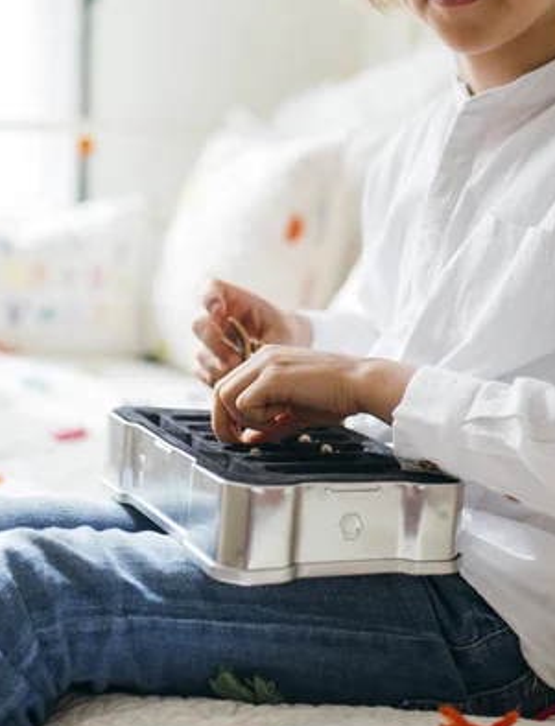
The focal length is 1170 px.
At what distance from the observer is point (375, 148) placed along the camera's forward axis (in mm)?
1640

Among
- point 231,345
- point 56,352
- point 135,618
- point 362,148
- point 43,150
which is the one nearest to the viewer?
point 135,618

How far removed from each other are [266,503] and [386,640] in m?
0.15

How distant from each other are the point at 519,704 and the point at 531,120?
1.43 ft

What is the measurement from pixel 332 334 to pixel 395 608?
14.6 inches

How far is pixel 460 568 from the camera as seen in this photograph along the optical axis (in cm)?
80

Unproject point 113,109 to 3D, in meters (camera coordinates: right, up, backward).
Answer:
(-0.34, 0.52, -2.40)

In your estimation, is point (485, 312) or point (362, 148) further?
point (362, 148)

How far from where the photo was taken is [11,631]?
27.9 inches

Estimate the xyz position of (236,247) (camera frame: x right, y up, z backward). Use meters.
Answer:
(-0.06, 0.17, -1.70)

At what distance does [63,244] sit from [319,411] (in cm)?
124

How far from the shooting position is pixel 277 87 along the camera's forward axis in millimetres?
2512

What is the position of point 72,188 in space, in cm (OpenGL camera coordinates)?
(-42, 36, -240)

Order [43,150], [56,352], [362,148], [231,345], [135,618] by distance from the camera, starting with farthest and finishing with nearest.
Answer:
[43,150] > [56,352] > [362,148] > [231,345] > [135,618]

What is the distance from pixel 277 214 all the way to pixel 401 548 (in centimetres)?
97

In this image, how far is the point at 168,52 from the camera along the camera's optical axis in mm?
2417

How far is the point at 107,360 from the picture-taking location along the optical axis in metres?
1.97

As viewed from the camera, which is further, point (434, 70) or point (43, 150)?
point (43, 150)

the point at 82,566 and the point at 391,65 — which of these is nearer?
the point at 82,566

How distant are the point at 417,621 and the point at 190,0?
1889 millimetres

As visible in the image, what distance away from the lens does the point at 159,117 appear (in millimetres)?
2425

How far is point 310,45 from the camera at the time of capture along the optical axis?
252cm

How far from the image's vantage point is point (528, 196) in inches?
33.8
